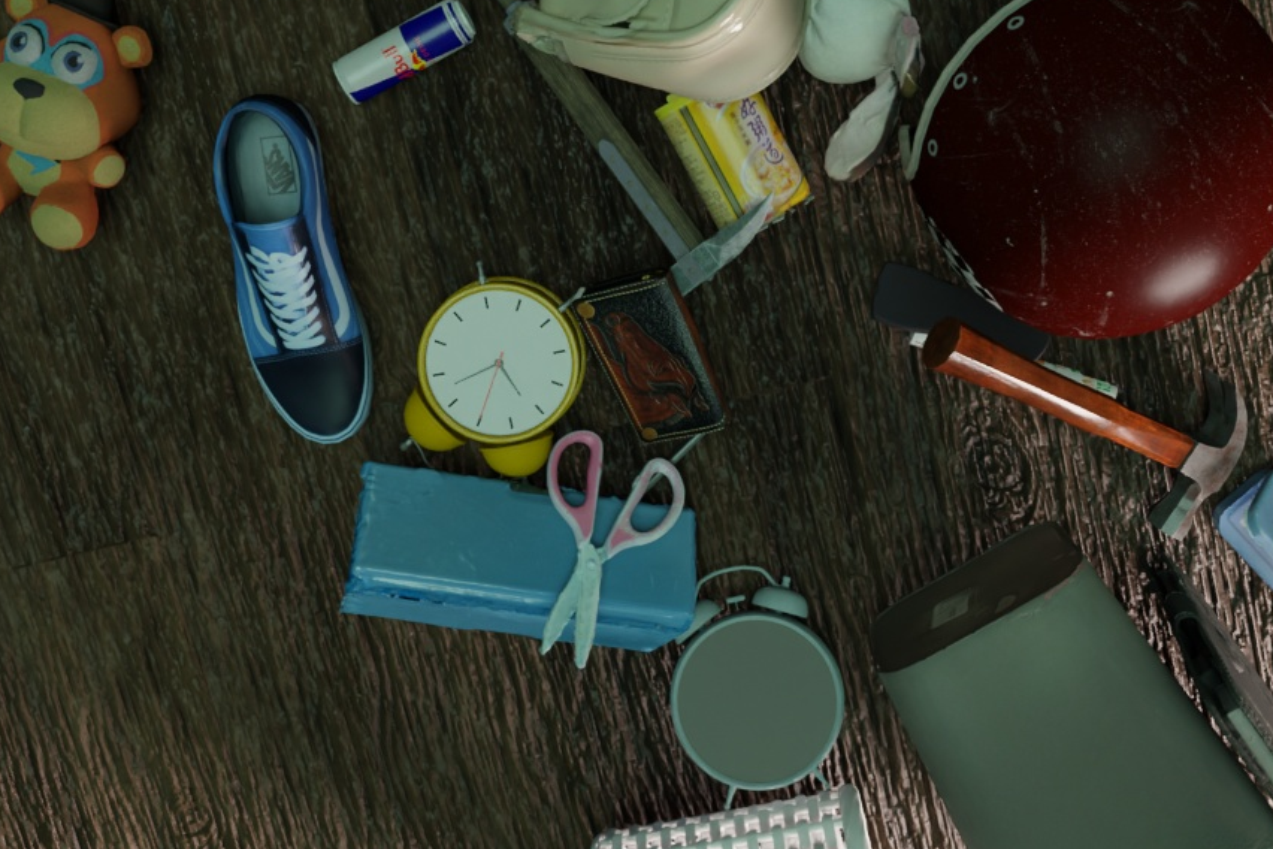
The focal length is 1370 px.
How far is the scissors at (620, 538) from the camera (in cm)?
90.4
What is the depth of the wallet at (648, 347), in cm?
92.4
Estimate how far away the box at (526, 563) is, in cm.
94.6
